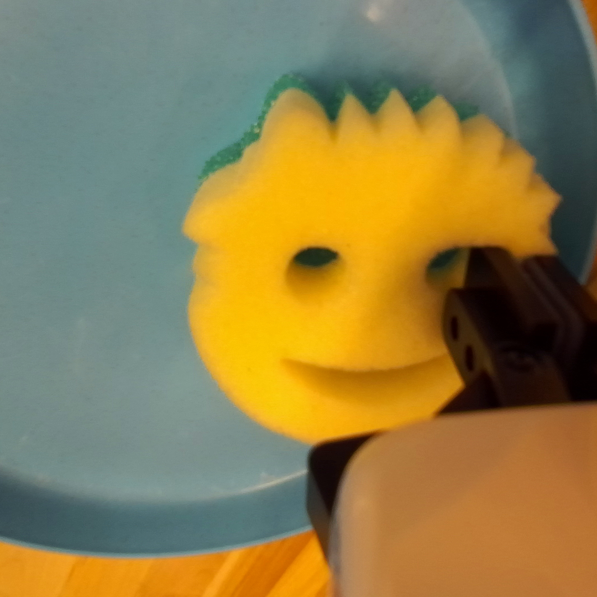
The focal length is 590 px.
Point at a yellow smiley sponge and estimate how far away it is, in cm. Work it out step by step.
Pixel: (342, 199)
Opposite edges: (241, 409), (451, 105)
Apparent size = √((451 − 241)² + (409 − 105)²) = 369 px
True size ≈ 9.4 cm
Depth = focal length × true size / apparent size = 590 × 9.4 / 369 = 15.0 cm
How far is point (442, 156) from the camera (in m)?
0.13
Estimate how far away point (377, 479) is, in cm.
7.2
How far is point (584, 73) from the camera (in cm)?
14.9
